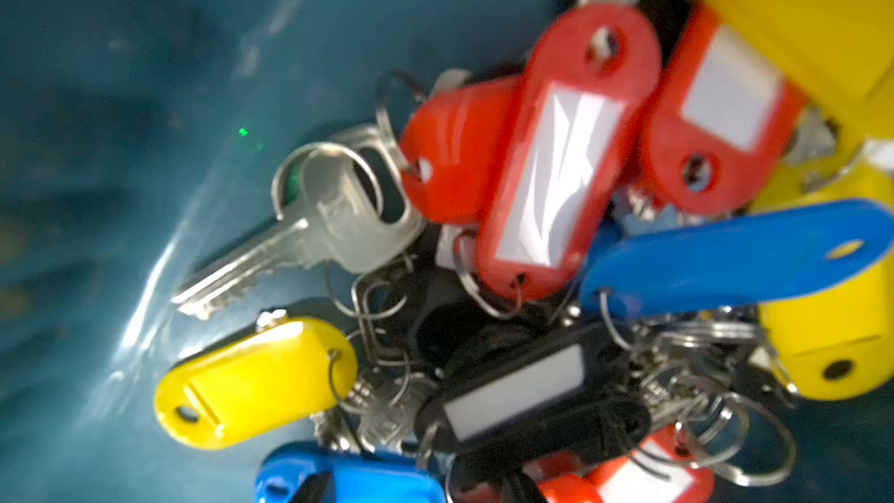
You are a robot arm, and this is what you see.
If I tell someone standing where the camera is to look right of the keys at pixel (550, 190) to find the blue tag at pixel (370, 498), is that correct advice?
no
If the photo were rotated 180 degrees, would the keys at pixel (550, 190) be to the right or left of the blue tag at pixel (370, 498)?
left
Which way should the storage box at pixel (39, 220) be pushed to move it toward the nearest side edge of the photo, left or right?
left
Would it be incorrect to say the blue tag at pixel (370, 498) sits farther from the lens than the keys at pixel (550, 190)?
no
